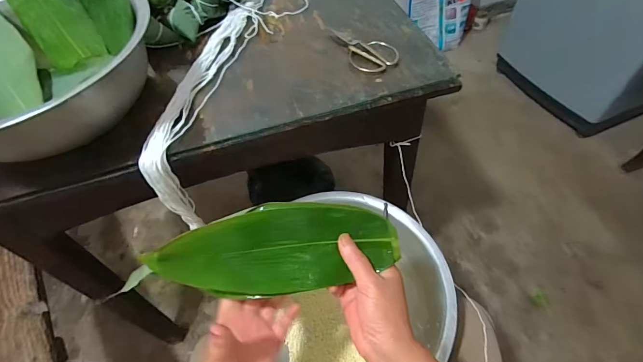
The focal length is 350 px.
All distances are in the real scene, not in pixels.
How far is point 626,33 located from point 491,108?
57.6 cm

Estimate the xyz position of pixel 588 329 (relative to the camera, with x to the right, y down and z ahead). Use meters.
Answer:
(0.785, 0.436, 1.038)

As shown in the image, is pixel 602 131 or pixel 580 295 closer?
pixel 580 295

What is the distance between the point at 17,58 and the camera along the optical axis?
0.49m

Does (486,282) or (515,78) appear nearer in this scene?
(486,282)

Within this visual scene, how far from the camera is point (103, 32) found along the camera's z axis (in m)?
0.51

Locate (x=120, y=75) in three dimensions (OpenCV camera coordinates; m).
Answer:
(-0.284, -0.148, 0.484)

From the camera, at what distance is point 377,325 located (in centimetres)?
34.6

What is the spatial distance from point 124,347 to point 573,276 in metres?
1.44

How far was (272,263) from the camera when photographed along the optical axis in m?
0.38

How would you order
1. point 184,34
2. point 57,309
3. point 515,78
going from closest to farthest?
point 184,34, point 57,309, point 515,78

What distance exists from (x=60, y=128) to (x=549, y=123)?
65.18 inches

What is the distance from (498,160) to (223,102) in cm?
139.9

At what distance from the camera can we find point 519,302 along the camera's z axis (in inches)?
43.36

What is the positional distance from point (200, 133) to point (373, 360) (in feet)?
1.21

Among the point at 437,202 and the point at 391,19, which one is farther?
the point at 437,202

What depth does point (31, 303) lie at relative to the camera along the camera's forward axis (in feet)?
2.23

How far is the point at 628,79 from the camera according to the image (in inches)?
54.88

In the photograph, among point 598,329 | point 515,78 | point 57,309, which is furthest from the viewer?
point 515,78

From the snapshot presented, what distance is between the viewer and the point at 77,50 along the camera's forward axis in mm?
516

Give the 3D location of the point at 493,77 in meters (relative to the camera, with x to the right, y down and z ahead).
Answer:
(0.787, -0.472, 1.581)

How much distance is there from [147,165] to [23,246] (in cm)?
29.5

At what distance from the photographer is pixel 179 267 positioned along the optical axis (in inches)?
13.61
